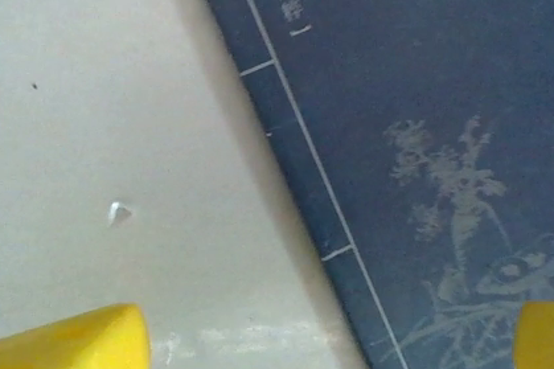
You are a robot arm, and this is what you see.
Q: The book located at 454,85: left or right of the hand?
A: Going by the photo, right.
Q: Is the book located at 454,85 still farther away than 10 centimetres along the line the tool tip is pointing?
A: no
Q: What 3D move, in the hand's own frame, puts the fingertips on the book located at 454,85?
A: Move 3.1 centimetres right, 2.5 centimetres up and 5.6 centimetres forward.
